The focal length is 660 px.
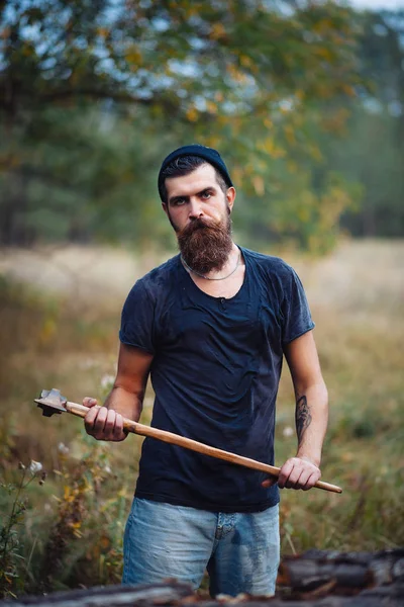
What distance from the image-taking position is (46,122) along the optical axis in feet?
32.8

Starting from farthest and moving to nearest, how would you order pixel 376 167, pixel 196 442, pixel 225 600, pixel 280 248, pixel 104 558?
pixel 376 167 > pixel 280 248 > pixel 104 558 > pixel 196 442 > pixel 225 600

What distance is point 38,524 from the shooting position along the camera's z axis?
156 inches

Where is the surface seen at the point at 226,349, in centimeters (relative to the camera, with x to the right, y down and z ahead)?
(10, 18, 258)

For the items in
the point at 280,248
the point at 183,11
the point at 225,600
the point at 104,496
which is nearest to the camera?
the point at 225,600

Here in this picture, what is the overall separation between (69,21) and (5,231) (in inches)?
1200

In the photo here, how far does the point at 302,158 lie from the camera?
36.0ft

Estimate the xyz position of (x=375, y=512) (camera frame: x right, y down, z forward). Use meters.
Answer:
(1.19, 1.43, 4.50)

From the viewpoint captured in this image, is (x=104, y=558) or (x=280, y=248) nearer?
(x=104, y=558)

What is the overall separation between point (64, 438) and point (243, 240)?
1383cm

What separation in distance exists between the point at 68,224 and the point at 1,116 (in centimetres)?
3232

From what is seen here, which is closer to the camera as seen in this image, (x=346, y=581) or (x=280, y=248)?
(x=346, y=581)

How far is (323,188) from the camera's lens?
1170 cm

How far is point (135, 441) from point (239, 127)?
350 cm

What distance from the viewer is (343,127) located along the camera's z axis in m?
9.95

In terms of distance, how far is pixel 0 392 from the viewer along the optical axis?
25.8 ft

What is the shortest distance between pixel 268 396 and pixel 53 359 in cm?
774

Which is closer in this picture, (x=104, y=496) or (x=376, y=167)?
(x=104, y=496)

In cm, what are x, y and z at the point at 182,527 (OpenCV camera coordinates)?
(-7, 84, 246)

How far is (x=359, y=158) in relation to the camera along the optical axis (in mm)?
52781

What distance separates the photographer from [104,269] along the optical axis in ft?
86.7

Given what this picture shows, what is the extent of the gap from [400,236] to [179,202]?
55812 millimetres

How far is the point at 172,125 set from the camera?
7.60 m
